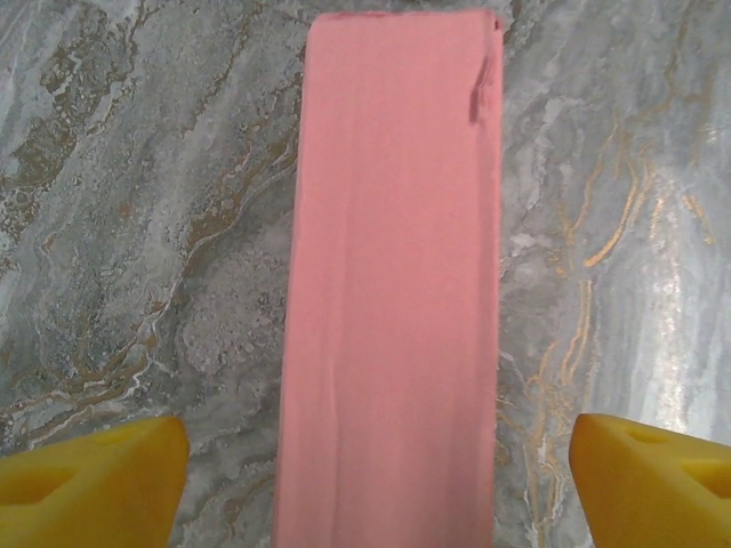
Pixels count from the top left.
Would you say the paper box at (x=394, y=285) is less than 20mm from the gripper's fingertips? Nope
